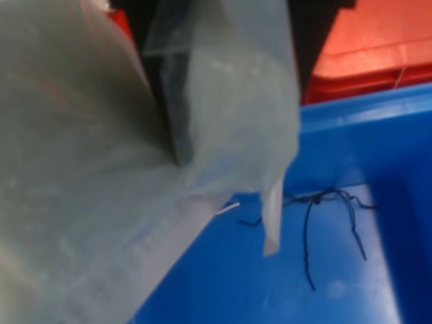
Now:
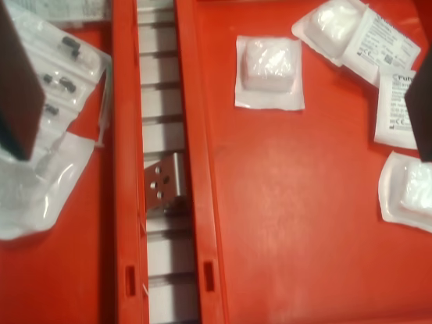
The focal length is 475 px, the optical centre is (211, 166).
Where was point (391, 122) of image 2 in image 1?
out of view
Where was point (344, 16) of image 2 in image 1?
out of view
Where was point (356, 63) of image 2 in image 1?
out of view
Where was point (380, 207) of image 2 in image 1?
out of view
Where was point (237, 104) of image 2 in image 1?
out of view
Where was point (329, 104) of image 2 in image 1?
out of view
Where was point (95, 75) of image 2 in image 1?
out of view
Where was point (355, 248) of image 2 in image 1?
out of view
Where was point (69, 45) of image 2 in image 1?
out of view
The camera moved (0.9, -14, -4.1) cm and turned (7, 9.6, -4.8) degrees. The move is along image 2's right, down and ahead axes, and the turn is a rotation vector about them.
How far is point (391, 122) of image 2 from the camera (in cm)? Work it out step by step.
Same point in image 1: out of view, so can't triangulate
Depth by eye ≈ 45.5 cm
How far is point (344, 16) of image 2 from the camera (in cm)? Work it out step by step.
Same point in image 1: out of view, so can't triangulate
Depth by eye ≈ 49.8 cm
